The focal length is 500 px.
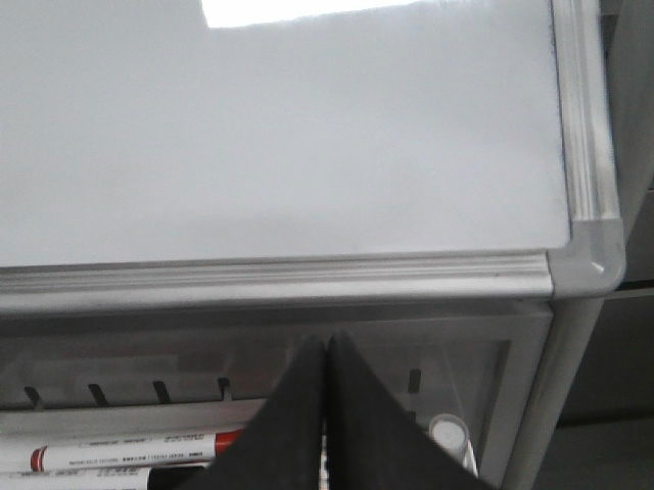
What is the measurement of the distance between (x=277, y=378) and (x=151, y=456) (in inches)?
3.50

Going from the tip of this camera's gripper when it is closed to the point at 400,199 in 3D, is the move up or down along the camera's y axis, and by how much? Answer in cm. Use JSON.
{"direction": "up", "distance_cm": 4.6}

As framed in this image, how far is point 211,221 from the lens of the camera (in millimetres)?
210

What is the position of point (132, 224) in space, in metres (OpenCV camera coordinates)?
(-0.083, -0.004, 0.210)

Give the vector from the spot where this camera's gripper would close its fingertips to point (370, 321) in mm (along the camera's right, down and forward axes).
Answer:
(19, 12, 137)

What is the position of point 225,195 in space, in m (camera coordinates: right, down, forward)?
(-0.045, -0.016, 0.211)

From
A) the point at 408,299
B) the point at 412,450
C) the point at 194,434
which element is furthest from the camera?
the point at 194,434

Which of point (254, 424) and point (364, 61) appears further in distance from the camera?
point (364, 61)

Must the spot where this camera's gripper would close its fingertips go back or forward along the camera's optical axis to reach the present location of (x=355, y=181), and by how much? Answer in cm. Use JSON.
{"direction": "forward", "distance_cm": 9.3}

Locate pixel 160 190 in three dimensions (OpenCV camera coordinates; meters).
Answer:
(-0.072, -0.019, 0.212)

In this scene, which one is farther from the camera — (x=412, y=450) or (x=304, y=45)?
(x=304, y=45)

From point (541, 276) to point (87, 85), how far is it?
20.6 cm

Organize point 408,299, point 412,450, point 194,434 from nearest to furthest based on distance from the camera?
point 412,450 → point 408,299 → point 194,434

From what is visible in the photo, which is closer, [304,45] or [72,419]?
[304,45]

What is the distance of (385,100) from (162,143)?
97mm

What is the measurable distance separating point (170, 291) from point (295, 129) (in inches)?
3.36

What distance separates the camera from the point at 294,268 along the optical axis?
0.206 m

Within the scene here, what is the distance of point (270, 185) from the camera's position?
21.1 centimetres

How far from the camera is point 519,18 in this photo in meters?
0.216

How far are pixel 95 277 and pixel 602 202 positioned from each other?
0.683 ft

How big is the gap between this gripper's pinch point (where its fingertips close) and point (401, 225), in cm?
10.1

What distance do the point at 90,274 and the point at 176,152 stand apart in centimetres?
6.1

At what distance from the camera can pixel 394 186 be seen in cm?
20.9

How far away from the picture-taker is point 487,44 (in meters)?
0.215

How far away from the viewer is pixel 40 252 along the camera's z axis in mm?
209

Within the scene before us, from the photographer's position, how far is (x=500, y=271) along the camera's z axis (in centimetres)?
20.1

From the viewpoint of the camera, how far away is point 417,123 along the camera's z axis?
212mm
